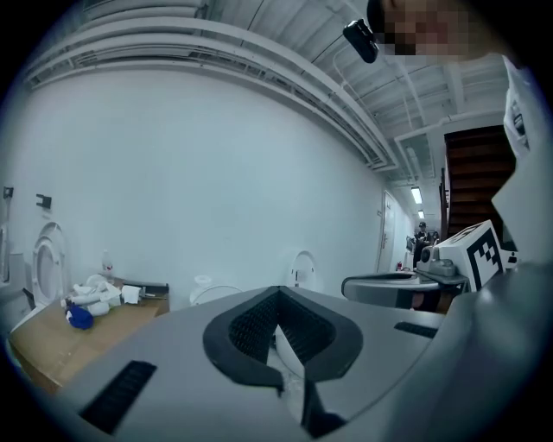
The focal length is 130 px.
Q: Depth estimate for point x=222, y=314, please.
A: 6.4 centimetres
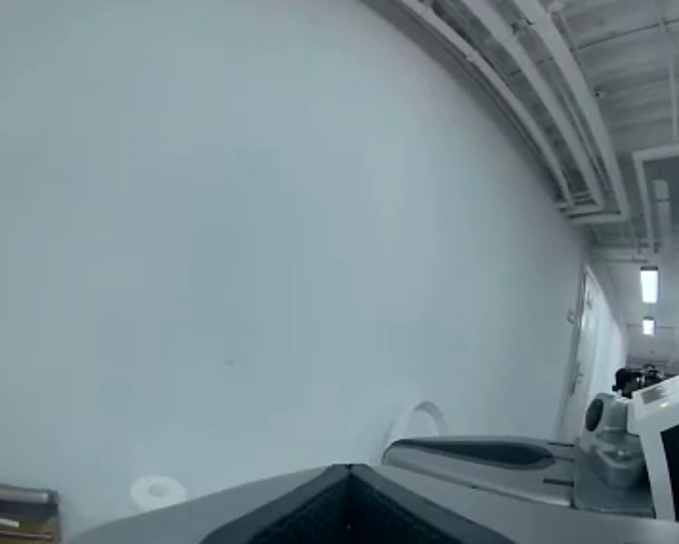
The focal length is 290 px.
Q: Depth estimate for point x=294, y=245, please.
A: 80.0 centimetres
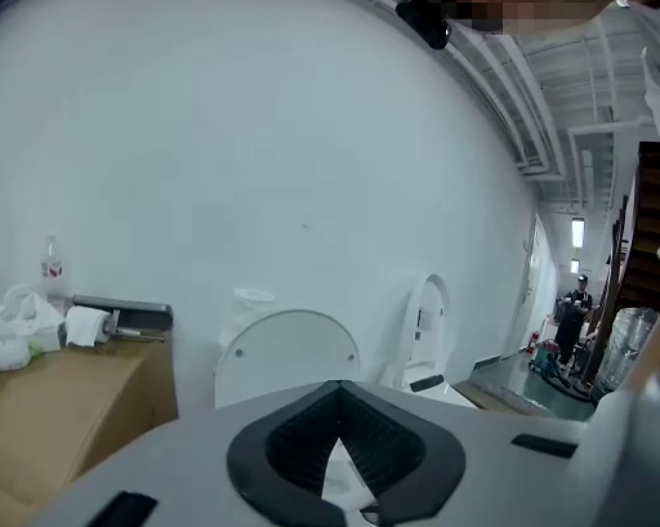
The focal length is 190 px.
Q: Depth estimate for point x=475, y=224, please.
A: 116.9 centimetres
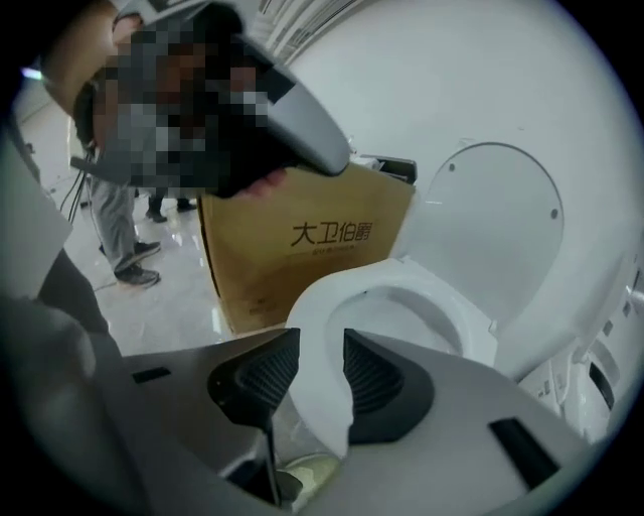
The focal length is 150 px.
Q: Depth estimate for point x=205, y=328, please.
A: 50.9 centimetres
